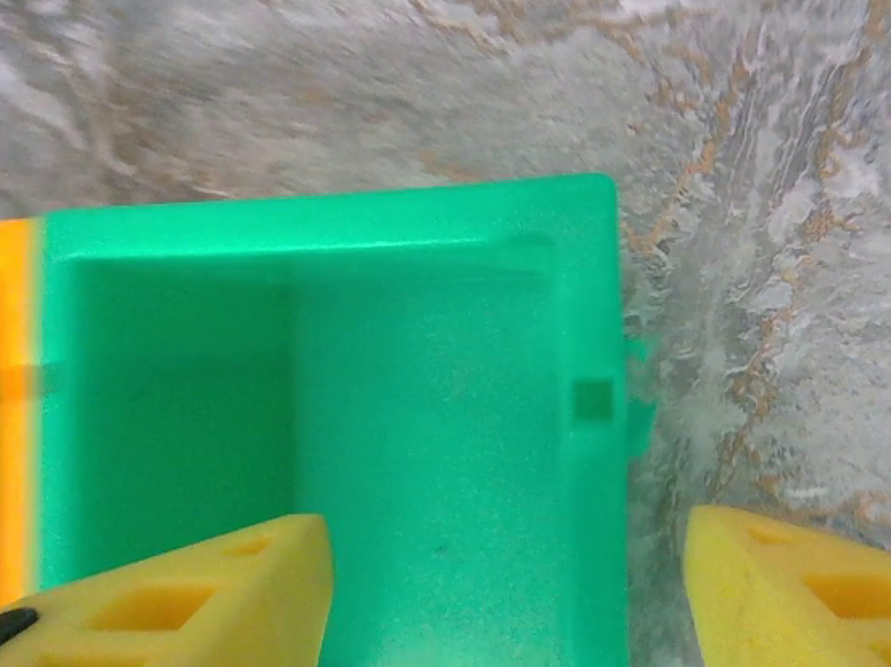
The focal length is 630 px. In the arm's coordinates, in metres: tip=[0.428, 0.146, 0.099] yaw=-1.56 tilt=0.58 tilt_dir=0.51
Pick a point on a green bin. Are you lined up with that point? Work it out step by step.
Green bin: at (372, 429)
Going straight down, the gripper lands at: (597, 448)
Error right in the image ≈ -0.068 m
Error up in the image ≈ 0.004 m
Image right, in the arm's axes = (cos(yaw), sin(yaw)) = (cos(-1.56), sin(-1.56)) = (0.011, -1.000)
Image up, in the arm's axes = (-sin(yaw), cos(yaw)) = (1.000, 0.011)
Move = error right × image right + error up × image up = -0.068 × (0.011, -1.000) + 0.004 × (1.000, 0.011) = (0.003, 0.068) m
New position = tip + move = (0.428, 0.146) + (0.003, 0.068) = (0.431, 0.214) m
Distance to move = √(0.003² + 0.068²) = 0.068 m
Lined up (within 0.02 m)? 0.068 ≥ 0.02, so no
